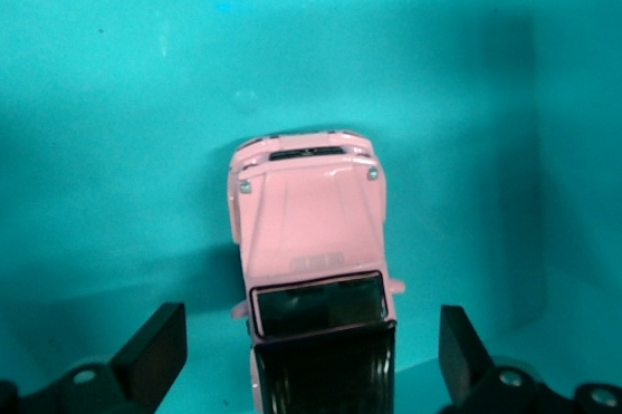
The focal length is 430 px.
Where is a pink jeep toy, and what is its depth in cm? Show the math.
Position in the image: (306, 192)
Opposite edges: (245, 280), (388, 276)
Size in the image = √((388 − 245)² + (280 − 276)²) = 143 px
True size ≈ 4.8 cm
Distance from the camera = focal length × true size ÷ size in the image = 430 × 4.8 ÷ 143 = 14.4 cm
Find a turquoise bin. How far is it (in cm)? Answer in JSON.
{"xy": [505, 34], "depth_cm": 17.0}
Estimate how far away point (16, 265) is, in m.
0.16
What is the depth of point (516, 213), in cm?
20.3
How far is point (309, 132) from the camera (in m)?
0.16
